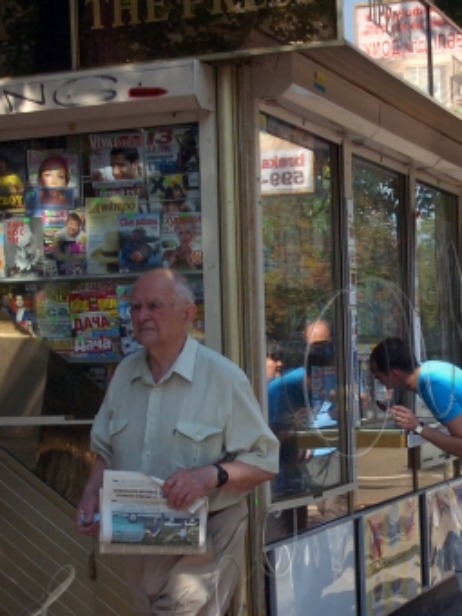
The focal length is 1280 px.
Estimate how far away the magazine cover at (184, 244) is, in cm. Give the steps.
Edges: (182, 209), (184, 271)
True span ≈ 26.7 cm
Span in the image = √((184 - 182)² + (271 - 209)²) = 62 px
Depth = focal length · true span / span in the image = 1280 · 26.7 / 62 = 551.2 cm
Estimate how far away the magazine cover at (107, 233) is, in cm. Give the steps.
Edges: (108, 191), (108, 274)
True span ≈ 36.0 cm
Span in the image = 274 - 191 = 83 px
Depth = focal length · true span / span in the image = 1280 · 36.0 / 83 = 555.2 cm
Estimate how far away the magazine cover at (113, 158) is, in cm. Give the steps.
Edges: (122, 131), (122, 187)
True span ≈ 23.8 cm
Span in the image = 187 - 131 = 56 px
Depth = focal length · true span / span in the image = 1280 · 23.8 / 56 = 544.0 cm
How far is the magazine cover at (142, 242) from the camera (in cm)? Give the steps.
Edges: (140, 211), (140, 272)
True span ≈ 25.9 cm
Span in the image = 272 - 211 = 61 px
Depth = focal length · true span / span in the image = 1280 · 25.9 / 61 = 543.5 cm
